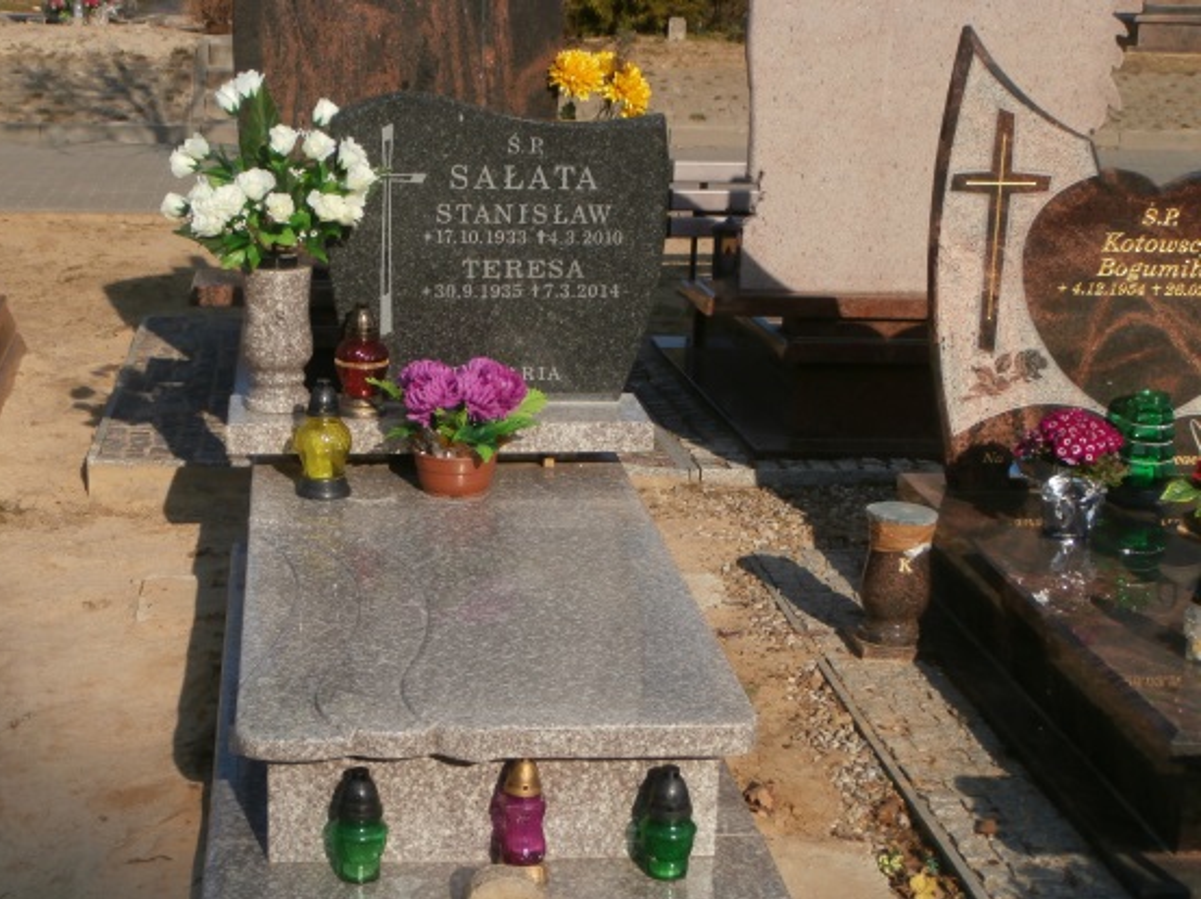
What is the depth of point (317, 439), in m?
4.825
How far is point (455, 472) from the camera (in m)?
4.895
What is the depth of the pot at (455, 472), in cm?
494.9
